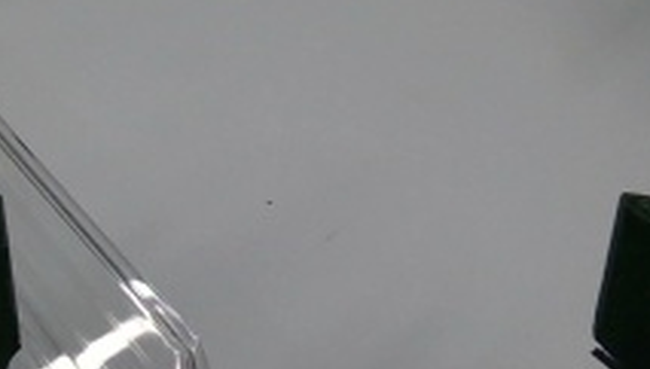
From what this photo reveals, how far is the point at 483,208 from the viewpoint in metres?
0.235

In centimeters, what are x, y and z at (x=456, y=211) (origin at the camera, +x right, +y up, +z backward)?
(4.4, -1.0, -23.2)

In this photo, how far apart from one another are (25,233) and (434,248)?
5.04 inches

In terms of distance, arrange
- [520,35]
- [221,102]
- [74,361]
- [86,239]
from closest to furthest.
[74,361]
[86,239]
[221,102]
[520,35]

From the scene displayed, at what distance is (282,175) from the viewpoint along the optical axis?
0.225m

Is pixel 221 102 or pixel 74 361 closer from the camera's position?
pixel 74 361

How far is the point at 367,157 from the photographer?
0.784 ft

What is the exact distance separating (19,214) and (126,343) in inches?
2.14

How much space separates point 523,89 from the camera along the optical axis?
0.281 meters

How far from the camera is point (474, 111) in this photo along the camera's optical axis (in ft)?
0.875

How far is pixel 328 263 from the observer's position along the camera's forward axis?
206 millimetres

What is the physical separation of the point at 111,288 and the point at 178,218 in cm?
3.2

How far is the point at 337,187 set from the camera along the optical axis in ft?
0.744

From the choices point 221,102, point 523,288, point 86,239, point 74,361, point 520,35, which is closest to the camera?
point 74,361

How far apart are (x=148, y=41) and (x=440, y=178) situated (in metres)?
0.122

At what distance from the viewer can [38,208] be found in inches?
7.72

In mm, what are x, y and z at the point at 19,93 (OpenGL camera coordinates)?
(-106, 32, -224)

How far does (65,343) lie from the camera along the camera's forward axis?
17.1 centimetres

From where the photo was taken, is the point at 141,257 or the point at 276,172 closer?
the point at 141,257

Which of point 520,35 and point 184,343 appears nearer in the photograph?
point 184,343

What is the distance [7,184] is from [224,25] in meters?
0.111

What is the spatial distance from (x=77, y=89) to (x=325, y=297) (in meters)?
0.115

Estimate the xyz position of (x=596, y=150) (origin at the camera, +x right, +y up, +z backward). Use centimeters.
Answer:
(10.4, 1.3, -26.7)
